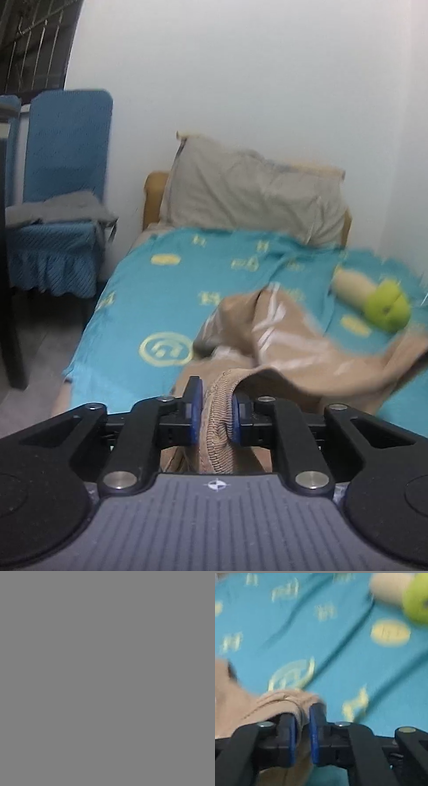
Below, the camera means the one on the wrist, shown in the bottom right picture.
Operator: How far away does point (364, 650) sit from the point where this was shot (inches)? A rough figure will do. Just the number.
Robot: 18
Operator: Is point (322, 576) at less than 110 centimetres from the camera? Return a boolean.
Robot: true
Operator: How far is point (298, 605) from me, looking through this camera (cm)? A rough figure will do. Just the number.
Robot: 61
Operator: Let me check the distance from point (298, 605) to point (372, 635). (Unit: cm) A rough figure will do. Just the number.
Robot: 20
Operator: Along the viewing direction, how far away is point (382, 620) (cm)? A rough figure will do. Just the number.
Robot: 52
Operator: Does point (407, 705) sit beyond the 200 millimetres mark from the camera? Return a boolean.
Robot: true
